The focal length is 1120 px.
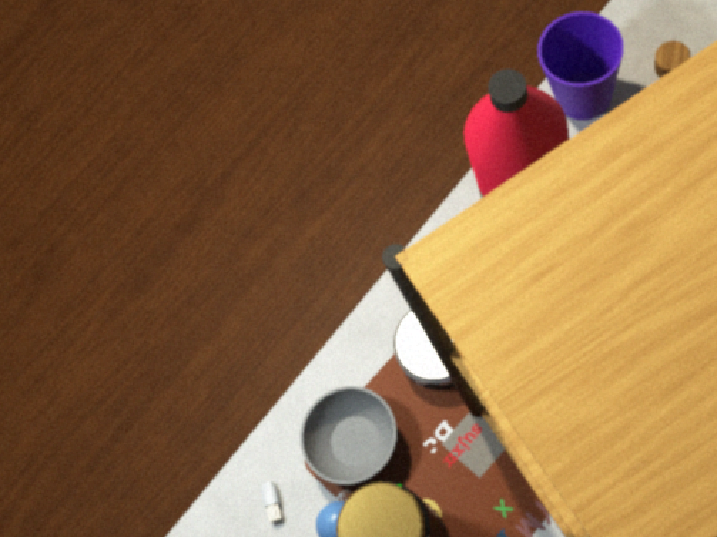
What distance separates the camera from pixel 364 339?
1.15m

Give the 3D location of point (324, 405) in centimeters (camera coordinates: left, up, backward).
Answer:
(3.3, -13.4, -110.6)

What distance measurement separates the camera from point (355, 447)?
1.11 m

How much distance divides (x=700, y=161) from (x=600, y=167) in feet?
0.20

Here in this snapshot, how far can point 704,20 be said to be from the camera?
118.7cm

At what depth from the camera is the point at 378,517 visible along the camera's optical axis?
946 millimetres

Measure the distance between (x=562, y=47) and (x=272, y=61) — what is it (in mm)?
1346

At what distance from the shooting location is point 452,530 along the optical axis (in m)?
1.06

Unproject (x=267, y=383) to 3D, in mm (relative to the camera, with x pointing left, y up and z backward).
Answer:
(174, -221, -2171)

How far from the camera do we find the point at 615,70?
108.2cm

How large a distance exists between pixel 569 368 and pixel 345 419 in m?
0.49

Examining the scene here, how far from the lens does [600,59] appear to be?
1160 mm

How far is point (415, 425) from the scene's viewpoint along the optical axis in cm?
110.5

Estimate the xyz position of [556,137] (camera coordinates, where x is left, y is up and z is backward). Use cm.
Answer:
(-16.3, 10.8, -90.9)

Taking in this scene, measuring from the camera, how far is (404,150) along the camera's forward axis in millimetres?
2277
